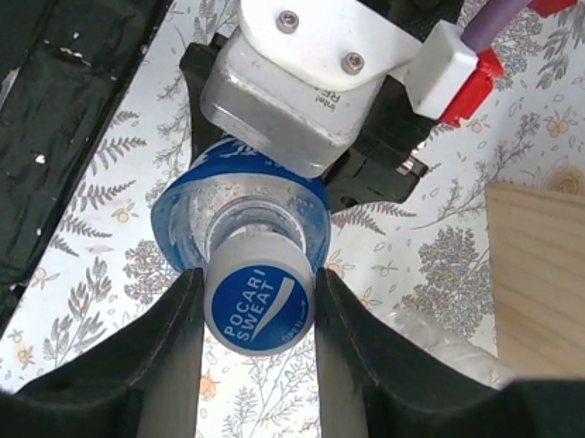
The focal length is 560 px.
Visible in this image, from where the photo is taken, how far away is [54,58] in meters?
0.373

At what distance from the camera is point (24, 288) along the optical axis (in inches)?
15.67

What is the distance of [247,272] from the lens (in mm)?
133

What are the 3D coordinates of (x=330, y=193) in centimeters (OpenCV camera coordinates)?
(1.7, -1.1, 24.5)

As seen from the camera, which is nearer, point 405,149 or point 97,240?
point 405,149

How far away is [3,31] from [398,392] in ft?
1.276

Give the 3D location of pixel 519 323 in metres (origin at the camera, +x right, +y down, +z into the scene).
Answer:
(0.170, 0.078, 0.423)

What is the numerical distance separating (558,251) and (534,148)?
11.4cm

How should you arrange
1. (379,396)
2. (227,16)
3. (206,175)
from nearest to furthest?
(379,396) → (206,175) → (227,16)

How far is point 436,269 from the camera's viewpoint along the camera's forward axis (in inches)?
17.46

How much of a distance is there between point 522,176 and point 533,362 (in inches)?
5.58

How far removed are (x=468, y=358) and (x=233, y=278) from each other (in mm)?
232

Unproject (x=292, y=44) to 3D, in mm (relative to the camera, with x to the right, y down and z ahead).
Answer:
(0, -44, 140)

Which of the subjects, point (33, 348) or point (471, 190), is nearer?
point (33, 348)

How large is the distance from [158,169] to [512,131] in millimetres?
272

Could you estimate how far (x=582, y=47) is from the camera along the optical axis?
1.421ft

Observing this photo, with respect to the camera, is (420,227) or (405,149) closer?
(405,149)

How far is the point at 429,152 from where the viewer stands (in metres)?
0.427

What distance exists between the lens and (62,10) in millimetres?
369

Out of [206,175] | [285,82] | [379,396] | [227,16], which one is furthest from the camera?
[227,16]

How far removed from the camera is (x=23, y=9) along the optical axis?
363 millimetres

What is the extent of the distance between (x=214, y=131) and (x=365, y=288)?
240 millimetres

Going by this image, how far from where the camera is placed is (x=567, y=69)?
0.434 meters
